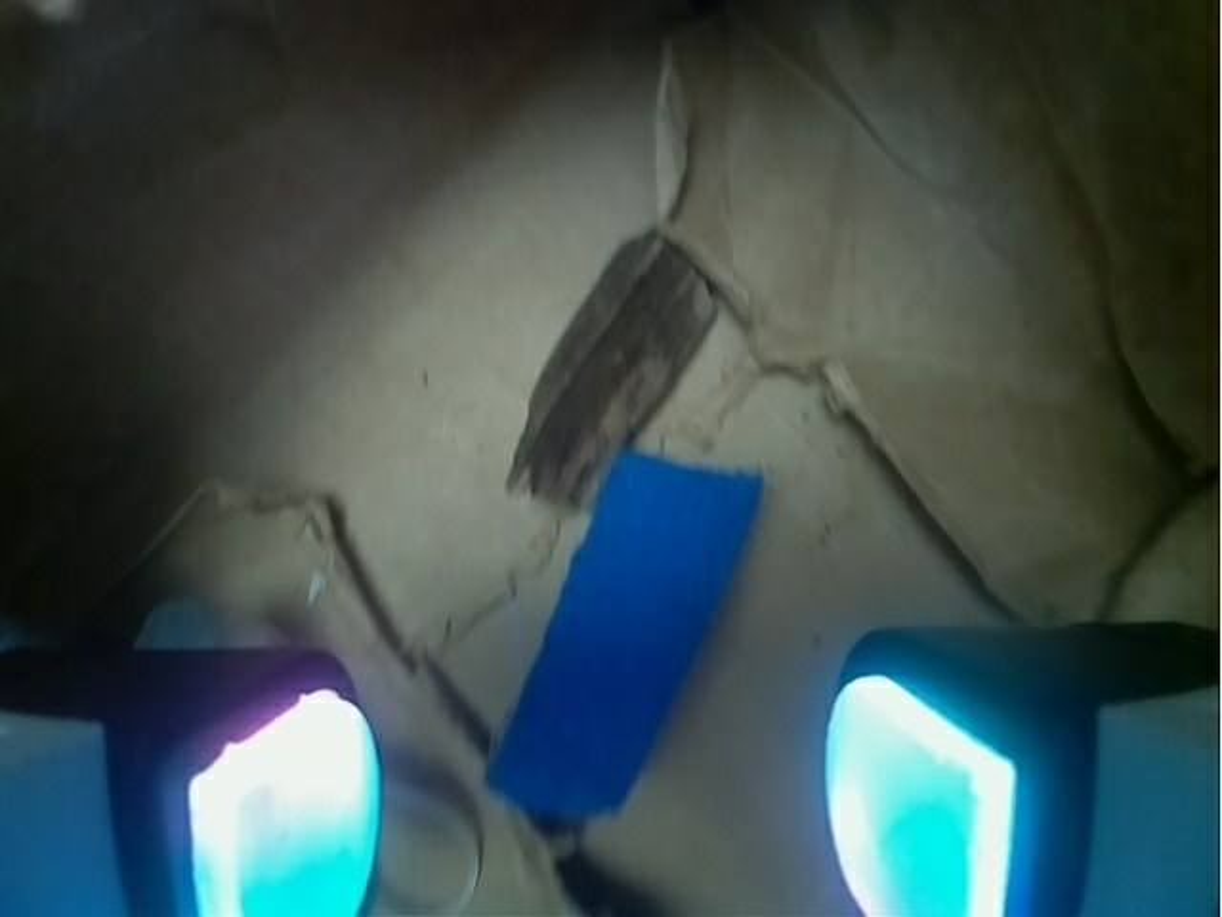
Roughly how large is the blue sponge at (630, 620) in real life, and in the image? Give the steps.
Real size ≈ 7.4 cm
Edges: (549, 817), (693, 469)
Size in pixels = √((693 - 549)² + (817 - 469)²) = 377 px
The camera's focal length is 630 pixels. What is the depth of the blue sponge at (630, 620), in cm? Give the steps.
Depth = focal length · real size / size in pixels = 630 · 7.4 / 377 = 12.4 cm
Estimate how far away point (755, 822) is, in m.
0.131
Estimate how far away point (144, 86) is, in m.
0.094
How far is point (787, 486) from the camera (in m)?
0.136
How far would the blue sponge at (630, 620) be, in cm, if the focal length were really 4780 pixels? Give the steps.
Depth = focal length · real size / size in pixels = 4780 · 7.4 / 377 = 93.8 cm
